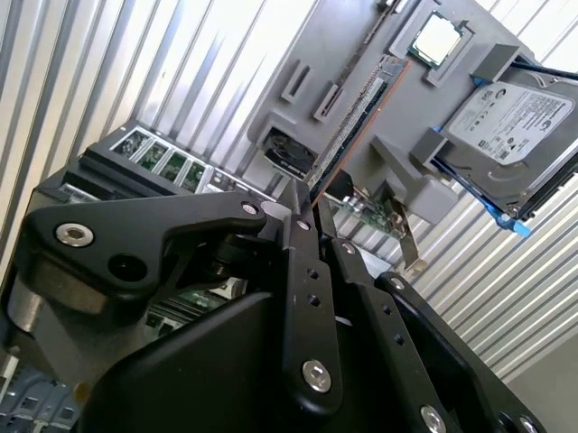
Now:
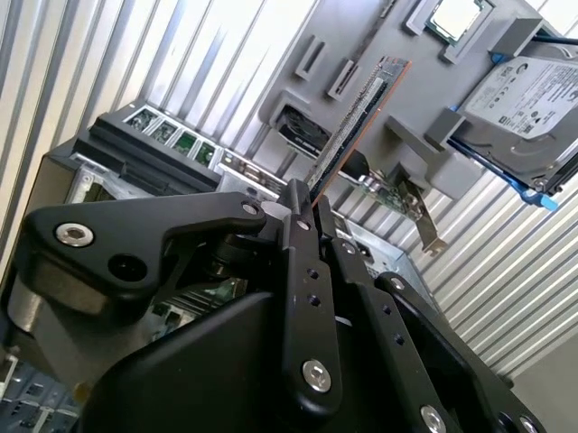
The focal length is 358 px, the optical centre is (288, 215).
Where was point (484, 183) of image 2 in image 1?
[469, 199]
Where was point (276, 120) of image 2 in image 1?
[263, 142]
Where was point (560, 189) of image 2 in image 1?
[532, 215]
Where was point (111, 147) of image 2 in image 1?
[100, 177]
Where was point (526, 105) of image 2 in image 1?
[503, 131]
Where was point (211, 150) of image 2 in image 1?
[201, 169]
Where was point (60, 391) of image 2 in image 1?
[55, 404]
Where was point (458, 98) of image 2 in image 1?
[441, 119]
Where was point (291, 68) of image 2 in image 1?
[278, 90]
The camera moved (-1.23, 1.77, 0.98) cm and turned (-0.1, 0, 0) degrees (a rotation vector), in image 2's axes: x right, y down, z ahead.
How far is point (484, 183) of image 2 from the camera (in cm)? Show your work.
In image 1: (469, 199)
Lens distortion: small
With the camera's turn undone = (469, 199) rotated by (0.1, 0, 0) degrees = (469, 198)
Shift in x = 469 - 484 = -15 px
Pixels from centre = 469 - 288 = 181 px
Depth = (focal length · move right - pixels from centre · move ahead) / shift = (358 · (-1.23) - 181 · 0.98) / (-15) = (-440.34 - 177.38) / (-15) = -617.72 / (-15) = 41.2 cm
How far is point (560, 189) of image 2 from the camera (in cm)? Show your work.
In image 1: (532, 215)
Lens distortion: small
With the camera's turn undone = (532, 215) rotated by (0.1, 0, 0) degrees = (532, 214)
Shift in x = 532 - 560 = -28 px
Pixels from centre = 532 - 288 = 244 px
Depth = (focal length · move right - pixels from centre · move ahead) / shift = (358 · (-1.23) - 244 · 0.98) / (-28) = (-440.34 - 239.12) / (-28) = -679.46 / (-28) = 24.3 cm
